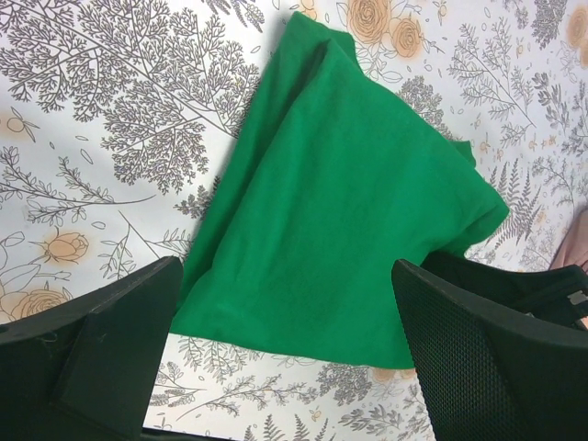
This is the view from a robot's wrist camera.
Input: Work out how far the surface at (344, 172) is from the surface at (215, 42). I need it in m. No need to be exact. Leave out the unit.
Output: 0.12
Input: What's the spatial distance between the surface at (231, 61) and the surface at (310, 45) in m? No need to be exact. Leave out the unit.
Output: 0.05
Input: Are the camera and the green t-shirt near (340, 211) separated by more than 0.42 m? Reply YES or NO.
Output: NO
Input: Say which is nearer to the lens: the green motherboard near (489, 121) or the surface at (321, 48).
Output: Not in this picture
